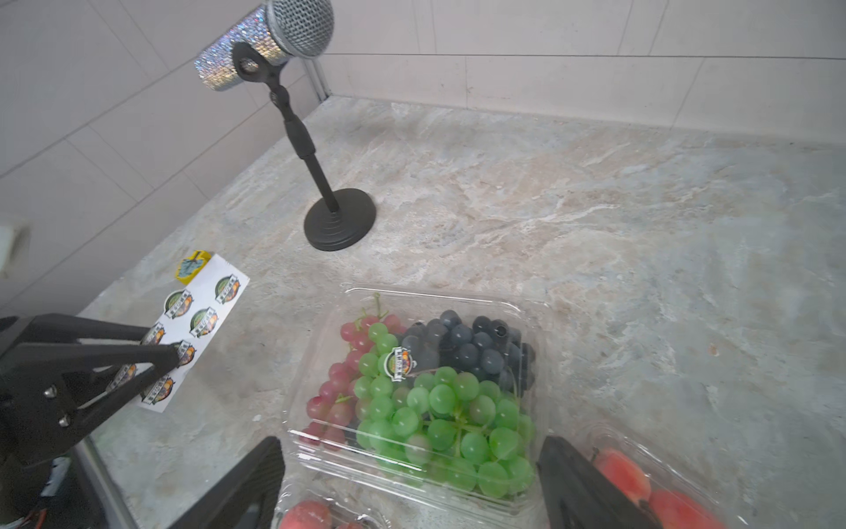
<question>Give the distance from the end effector fingertips to the large fruit box located at <426, 389>. (Unit: m) Digits only.</question>
<answer>0.131</answer>
<question>Is the tool tip left of the white sticker sheet located at <196, 320>? Write 1 for yes and 0 for no.</question>
<answer>0</answer>
<question>Along the approach axis only, how far from the fingertips to the white sticker sheet located at <196, 320>? (Unit: m) Digits only.</question>
<answer>0.127</answer>
